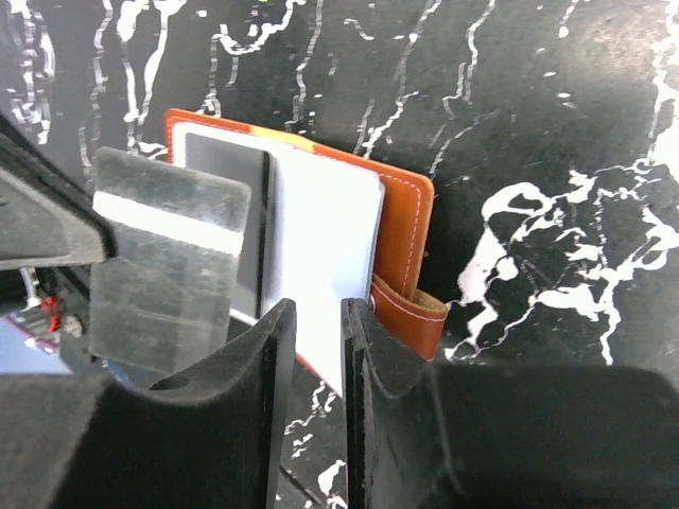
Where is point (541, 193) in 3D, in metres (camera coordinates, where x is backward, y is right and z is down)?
(-0.138, 0.067, -0.022)

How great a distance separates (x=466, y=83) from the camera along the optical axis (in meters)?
0.141

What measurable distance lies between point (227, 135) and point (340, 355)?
0.110 m

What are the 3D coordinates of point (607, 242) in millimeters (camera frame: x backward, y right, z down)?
(-132, 85, -5)

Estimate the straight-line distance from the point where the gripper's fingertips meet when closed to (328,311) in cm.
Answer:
2.2

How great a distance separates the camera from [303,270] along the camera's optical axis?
0.586 feet

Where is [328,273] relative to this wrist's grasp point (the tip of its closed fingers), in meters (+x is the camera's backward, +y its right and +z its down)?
(-0.016, 0.003, -0.011)

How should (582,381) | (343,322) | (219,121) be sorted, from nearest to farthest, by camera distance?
(582,381) → (343,322) → (219,121)

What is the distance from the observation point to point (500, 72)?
13.4cm

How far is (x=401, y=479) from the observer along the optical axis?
0.174 ft

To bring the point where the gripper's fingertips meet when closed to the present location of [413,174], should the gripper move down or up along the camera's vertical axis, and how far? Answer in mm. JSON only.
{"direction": "up", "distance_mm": 44}

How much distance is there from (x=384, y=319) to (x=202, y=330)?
0.230 ft

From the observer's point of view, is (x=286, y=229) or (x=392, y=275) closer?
(x=392, y=275)

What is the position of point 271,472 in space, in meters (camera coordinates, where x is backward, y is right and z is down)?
(-0.090, -0.015, 0.046)

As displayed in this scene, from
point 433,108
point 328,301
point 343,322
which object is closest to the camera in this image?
point 343,322

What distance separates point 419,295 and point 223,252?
0.235 feet

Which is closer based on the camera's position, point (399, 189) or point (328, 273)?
point (399, 189)

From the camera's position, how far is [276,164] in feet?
0.588

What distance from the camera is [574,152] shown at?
0.426 ft

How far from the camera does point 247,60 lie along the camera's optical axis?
0.185 m

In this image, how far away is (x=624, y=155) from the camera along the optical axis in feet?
0.404

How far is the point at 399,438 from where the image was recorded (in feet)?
0.163

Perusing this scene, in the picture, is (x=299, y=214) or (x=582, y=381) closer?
(x=582, y=381)

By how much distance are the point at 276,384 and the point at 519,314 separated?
10.0cm

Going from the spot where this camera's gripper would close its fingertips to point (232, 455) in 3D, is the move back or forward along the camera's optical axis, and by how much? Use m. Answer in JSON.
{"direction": "back", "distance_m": 0.090}

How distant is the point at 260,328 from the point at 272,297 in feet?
0.300

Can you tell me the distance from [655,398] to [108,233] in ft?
0.524
